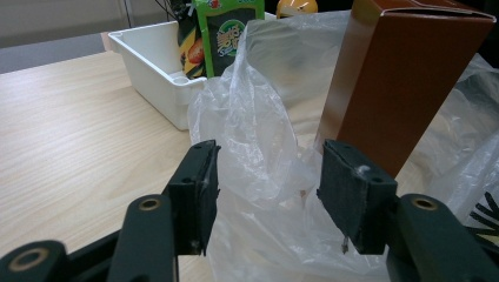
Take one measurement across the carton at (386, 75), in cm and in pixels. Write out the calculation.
Real span: about 6.0 cm
Edge pixels: (339, 57), (445, 97)
Span in pixels = sqrt((445 - 339)^2 + (97 - 57)^2) = 113 px
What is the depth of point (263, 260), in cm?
20.2
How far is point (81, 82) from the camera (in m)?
0.406
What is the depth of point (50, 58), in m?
1.408
